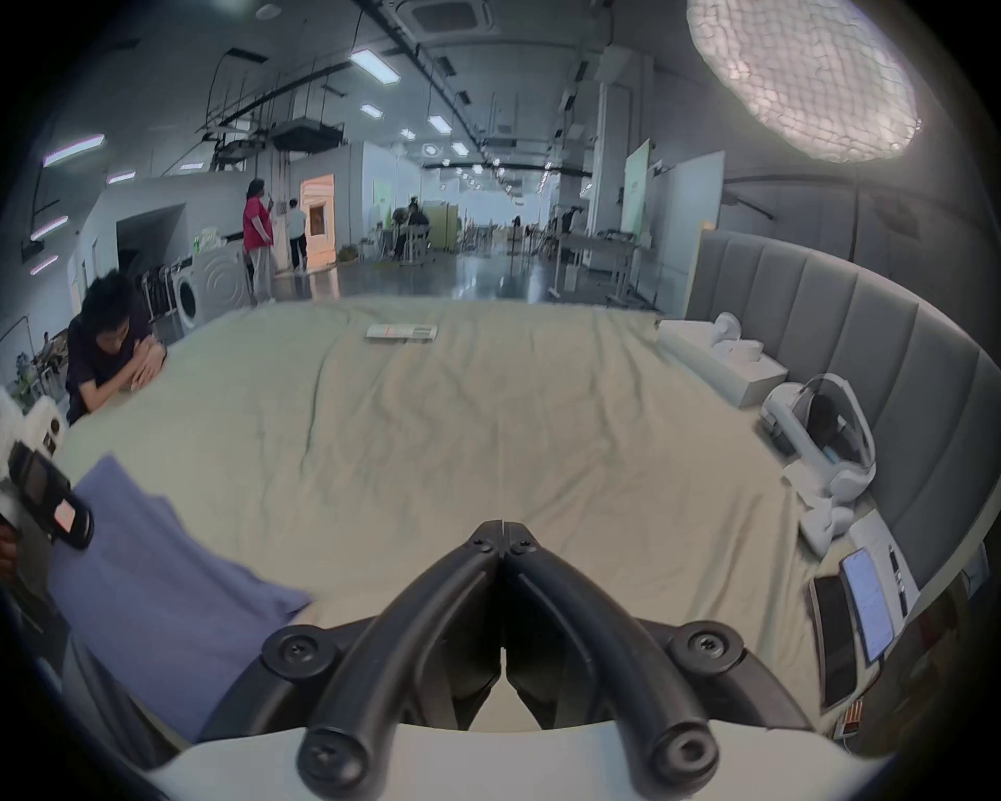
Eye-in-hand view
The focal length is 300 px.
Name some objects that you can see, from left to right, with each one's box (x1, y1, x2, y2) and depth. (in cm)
- white remote control: [366, 324, 437, 342], 62.8 cm
- white board: [620, 140, 651, 238], 292.3 cm
- white board: [632, 151, 725, 318], 218.8 cm
- white box: [658, 320, 788, 408], 43.4 cm

